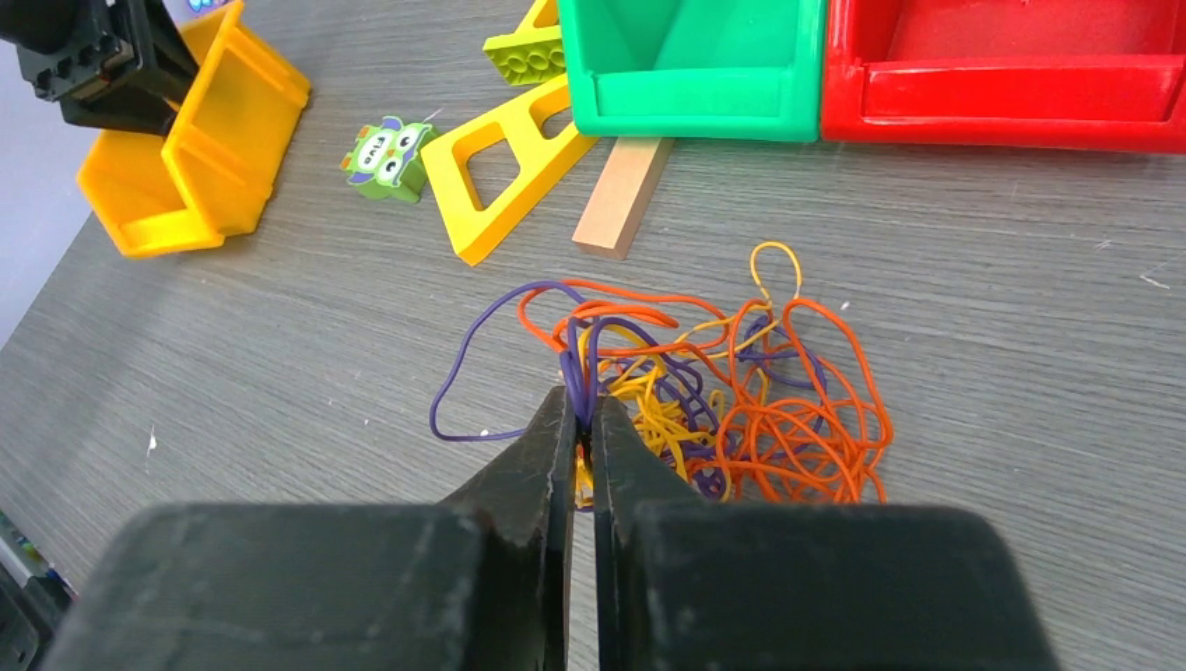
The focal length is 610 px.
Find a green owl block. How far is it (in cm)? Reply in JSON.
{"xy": [385, 167], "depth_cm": 38.4}
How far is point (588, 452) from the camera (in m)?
0.135
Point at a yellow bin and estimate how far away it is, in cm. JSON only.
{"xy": [137, 167], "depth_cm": 46.7}
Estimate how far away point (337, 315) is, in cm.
37.7
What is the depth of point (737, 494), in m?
0.215
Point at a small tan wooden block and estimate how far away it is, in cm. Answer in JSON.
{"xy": [611, 220], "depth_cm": 29.4}
